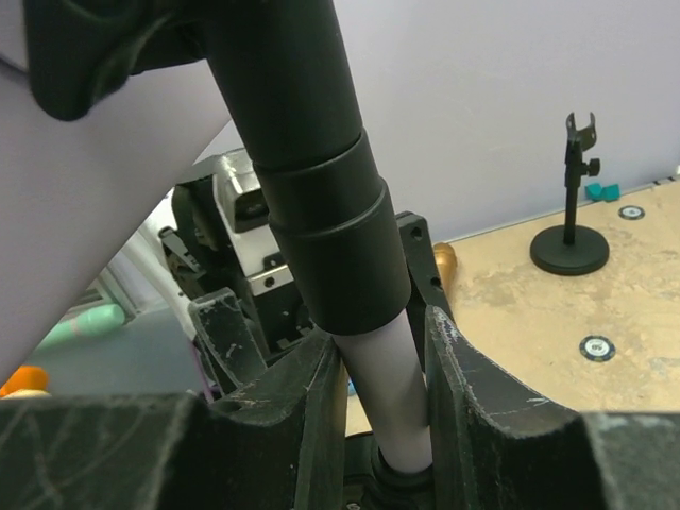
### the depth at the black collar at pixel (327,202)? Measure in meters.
Maybe 0.088 m.

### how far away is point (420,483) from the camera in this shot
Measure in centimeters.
12.9 cm from the camera.

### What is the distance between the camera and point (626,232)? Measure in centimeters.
It's roughly 67.6 cm from the lens.

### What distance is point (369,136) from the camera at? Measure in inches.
Close to 28.6 in.

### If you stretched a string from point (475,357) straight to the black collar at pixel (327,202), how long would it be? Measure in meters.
Best guess: 0.045 m.

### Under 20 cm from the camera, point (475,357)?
yes

